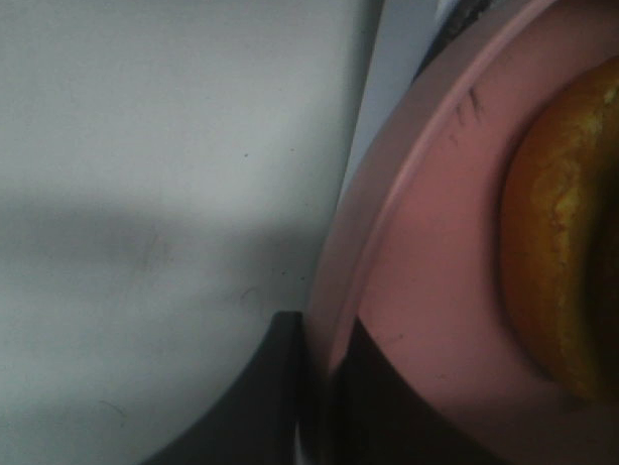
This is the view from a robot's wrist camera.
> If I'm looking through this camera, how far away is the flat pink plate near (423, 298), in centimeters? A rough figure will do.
~14 centimeters
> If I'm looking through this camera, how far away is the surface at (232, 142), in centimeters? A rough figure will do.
~17 centimeters
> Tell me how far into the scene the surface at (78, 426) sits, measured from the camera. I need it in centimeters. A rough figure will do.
~16 centimeters
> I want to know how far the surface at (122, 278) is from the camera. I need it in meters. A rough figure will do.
~0.16 meters
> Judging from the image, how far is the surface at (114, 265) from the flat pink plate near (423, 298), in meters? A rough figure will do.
~0.10 meters
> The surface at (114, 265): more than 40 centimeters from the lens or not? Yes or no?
no
